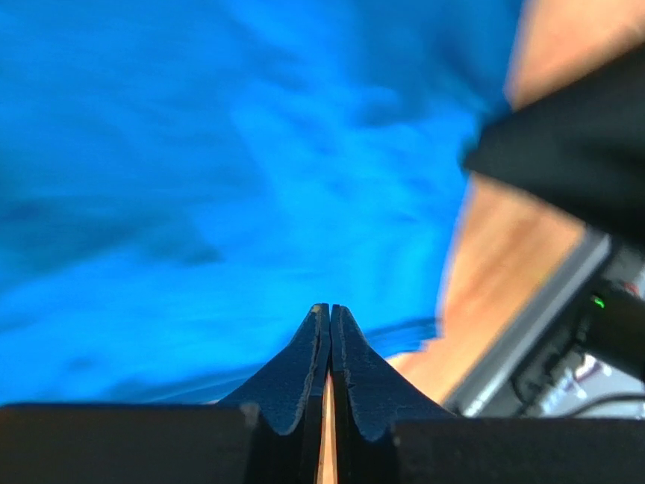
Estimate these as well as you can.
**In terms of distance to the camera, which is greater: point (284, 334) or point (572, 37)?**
point (572, 37)

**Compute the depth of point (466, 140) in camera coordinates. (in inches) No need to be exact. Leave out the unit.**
10

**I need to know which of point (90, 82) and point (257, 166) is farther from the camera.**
point (257, 166)

